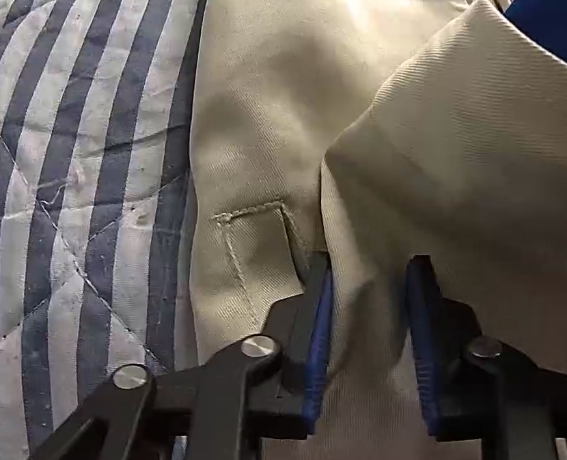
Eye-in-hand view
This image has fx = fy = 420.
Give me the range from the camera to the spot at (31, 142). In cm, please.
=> around 13.4 cm
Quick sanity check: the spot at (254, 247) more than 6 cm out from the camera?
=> yes
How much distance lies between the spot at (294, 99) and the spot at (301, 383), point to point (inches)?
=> around 3.6 in
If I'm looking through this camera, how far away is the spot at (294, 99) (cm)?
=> around 13.4 cm
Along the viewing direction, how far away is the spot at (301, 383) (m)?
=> around 0.076 m
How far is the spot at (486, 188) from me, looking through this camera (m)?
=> around 0.085 m
